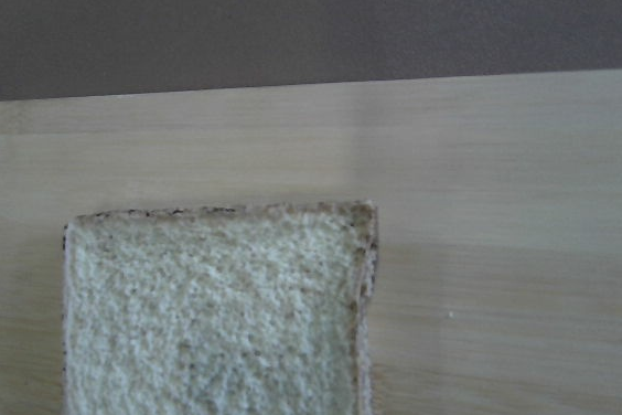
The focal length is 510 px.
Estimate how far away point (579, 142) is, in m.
0.152
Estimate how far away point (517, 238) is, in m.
0.153
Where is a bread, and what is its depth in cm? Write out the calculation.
Pixel: (217, 355)
Endpoints: (64, 346), (365, 346)
Span in pixels = 365 − 64 = 301 px
True span ≈ 10.6 cm
Distance from the camera = focal length × true span ÷ span in pixels = 510 × 10.6 ÷ 301 = 18.0 cm
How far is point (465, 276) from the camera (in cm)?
15.6
